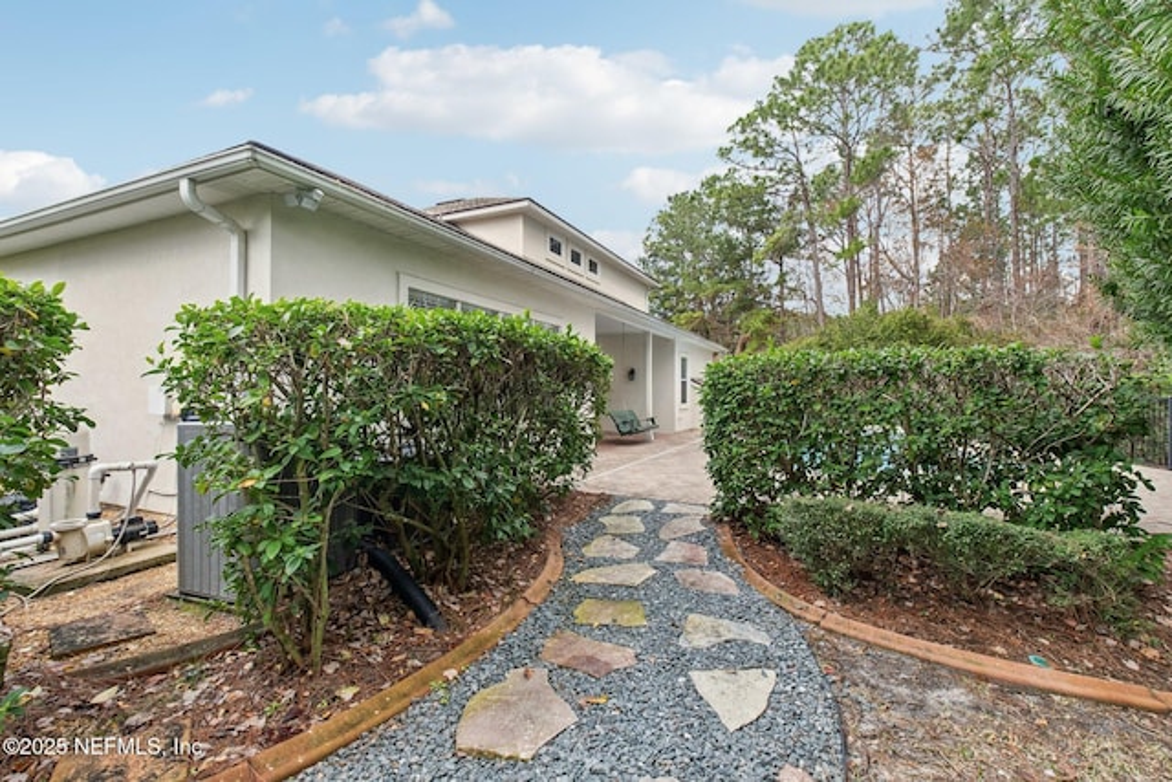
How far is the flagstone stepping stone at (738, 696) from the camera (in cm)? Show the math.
Edges: (689, 676), (776, 676)
Actual size: about 38.7 cm
Size in pixels = 776 - 689 = 87 px
Focal length: about 510 px
Distance = focal length * actual size / size in pixels = 510 * 38.7 / 87 = 226.9 cm
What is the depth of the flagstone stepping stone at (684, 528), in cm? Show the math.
Edges: (658, 533), (701, 521)
Actual size: about 38.8 cm
Size in pixels = sqrt((701 - 658)^2 + (533 - 521)^2) = 45 px
Distance = focal length * actual size / size in pixels = 510 * 38.8 / 45 = 439.7 cm
